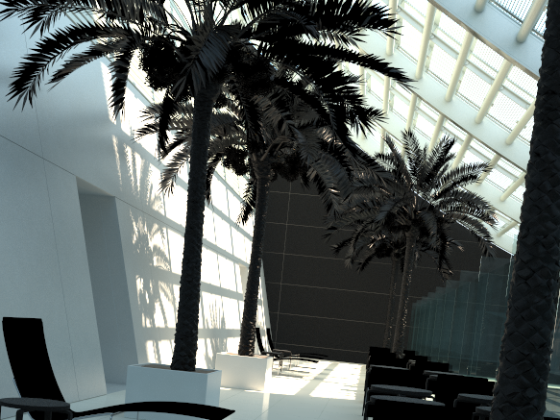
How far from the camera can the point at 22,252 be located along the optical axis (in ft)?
34.6

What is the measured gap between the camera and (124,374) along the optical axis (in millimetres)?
14641

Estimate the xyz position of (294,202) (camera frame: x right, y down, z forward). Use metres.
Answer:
(0.60, -0.28, 35.87)

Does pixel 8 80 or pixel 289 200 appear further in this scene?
pixel 289 200

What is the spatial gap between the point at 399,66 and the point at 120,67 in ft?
48.3

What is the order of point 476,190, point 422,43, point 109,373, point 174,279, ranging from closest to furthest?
1. point 109,373
2. point 174,279
3. point 422,43
4. point 476,190

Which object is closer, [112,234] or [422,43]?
[112,234]

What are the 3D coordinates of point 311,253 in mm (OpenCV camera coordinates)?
(1309, 1766, 35494)

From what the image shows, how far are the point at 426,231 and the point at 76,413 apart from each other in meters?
16.3

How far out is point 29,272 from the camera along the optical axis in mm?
10617

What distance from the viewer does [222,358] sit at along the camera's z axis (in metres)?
16.2

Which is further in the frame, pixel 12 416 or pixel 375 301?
pixel 375 301

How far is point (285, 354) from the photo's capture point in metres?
35.0

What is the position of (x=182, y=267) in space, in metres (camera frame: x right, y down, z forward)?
(-1.24, 0.73, 10.91)

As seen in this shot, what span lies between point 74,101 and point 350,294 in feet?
74.5

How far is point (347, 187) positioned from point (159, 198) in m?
4.53

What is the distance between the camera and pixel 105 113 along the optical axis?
15.4 meters

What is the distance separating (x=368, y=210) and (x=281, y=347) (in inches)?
569

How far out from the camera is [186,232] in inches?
431

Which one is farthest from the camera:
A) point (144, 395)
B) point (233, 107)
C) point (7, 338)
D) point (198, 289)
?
point (233, 107)

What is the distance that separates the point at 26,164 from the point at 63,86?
2471mm

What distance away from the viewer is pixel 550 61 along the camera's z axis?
16.4ft

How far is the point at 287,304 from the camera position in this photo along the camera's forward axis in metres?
35.3
